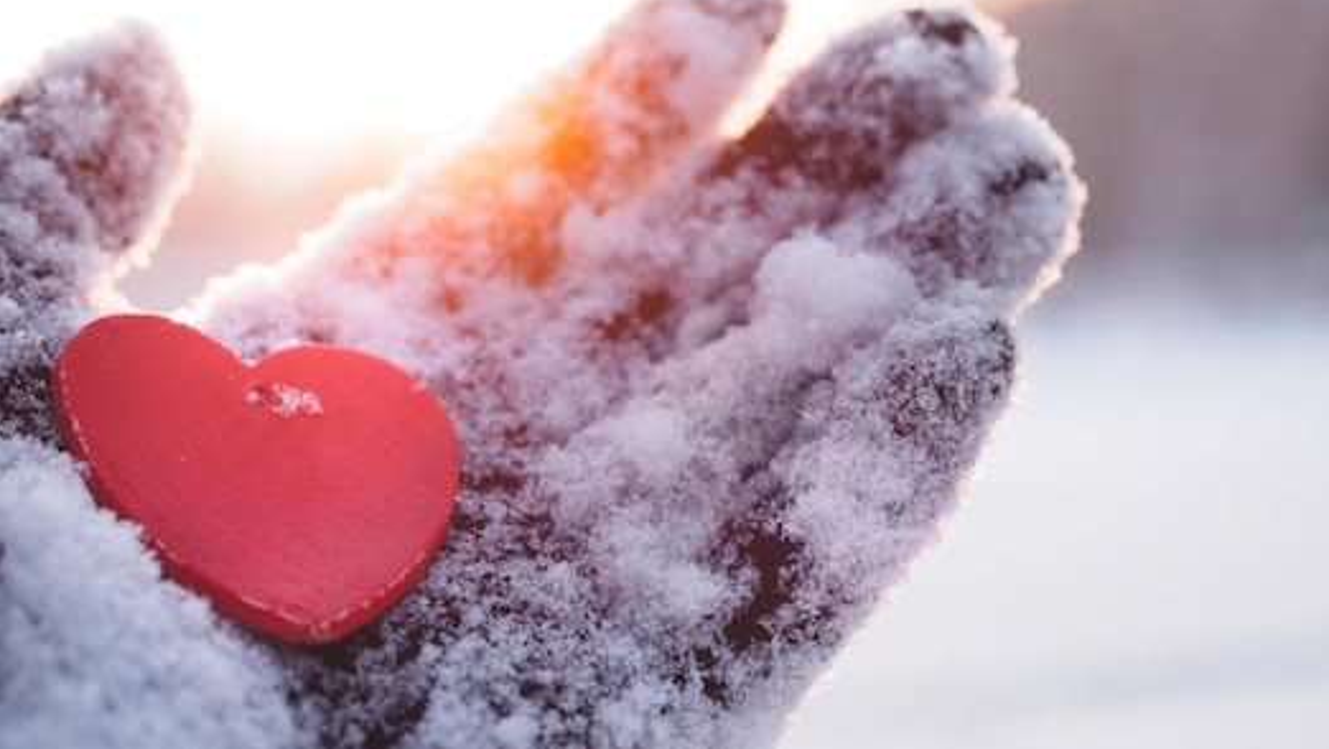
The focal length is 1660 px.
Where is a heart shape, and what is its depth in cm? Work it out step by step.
Pixel: (263, 467)
Opposite edges: (54, 375), (436, 543)
Size in the image = √((436 - 54)² + (543 - 375)²) = 417 px
Actual size ≈ 4.7 cm
Distance = focal length × actual size / size in the image = 1660 × 4.7 / 417 = 18.7 cm
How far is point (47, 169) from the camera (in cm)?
20.9
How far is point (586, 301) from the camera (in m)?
0.230
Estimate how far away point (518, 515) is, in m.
0.198
